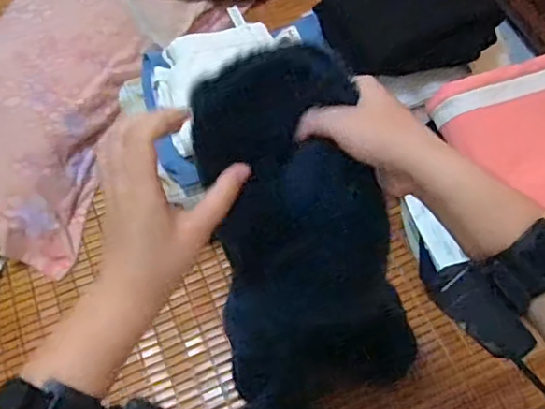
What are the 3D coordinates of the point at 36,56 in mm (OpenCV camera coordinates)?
(-421, -267, 1084)

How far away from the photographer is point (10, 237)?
3.182 feet

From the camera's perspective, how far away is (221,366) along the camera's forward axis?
914 mm

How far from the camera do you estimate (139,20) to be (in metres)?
1.189

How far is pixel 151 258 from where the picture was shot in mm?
380

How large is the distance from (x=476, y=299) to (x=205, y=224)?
185mm

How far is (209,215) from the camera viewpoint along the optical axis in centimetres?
39.2

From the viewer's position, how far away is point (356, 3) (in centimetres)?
92.8

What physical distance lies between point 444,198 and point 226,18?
94.3 centimetres

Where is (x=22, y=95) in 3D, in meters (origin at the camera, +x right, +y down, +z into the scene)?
(-0.418, -0.184, 1.019)

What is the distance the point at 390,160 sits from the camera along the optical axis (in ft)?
1.301

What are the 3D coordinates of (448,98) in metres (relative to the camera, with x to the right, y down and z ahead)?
(0.239, -0.144, 0.804)

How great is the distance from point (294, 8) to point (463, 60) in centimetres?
48.4

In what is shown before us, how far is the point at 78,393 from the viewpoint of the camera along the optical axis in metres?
0.361

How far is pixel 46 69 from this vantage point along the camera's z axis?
3.509ft

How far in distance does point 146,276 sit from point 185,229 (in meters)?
0.038
